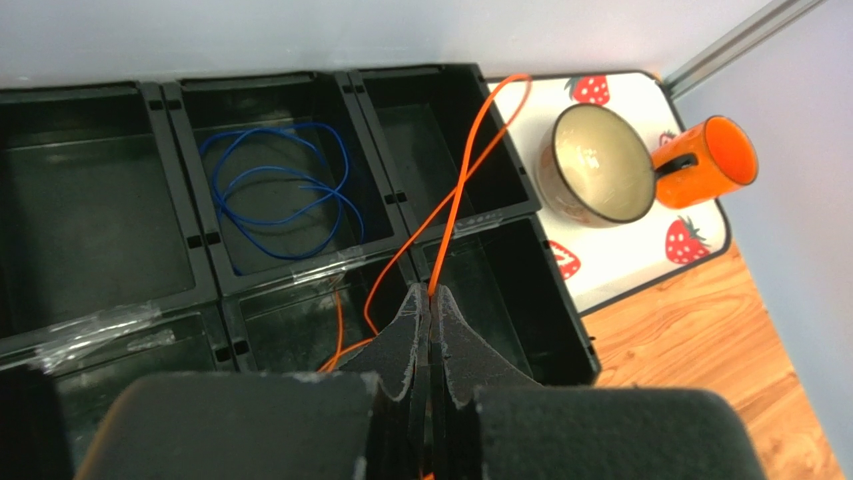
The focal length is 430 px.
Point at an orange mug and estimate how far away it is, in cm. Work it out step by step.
Pixel: (706, 162)
Edge pixels: (687, 131), (715, 197)
Apparent size = sqrt((715 - 687)^2 + (197 - 131)^2) = 72 px
Actual size: about 8.2 cm
Distance = focal length * actual size / apparent size = 430 * 8.2 / 72 = 49.0 cm
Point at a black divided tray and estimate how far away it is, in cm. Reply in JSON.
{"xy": [238, 104], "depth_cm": 33.3}
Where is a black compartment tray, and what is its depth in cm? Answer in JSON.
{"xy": [102, 249], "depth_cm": 28.8}
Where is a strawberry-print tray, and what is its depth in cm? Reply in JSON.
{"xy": [617, 259], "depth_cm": 48.0}
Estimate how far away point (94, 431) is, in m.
0.260
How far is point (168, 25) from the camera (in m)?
0.280
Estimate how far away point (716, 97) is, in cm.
63.0
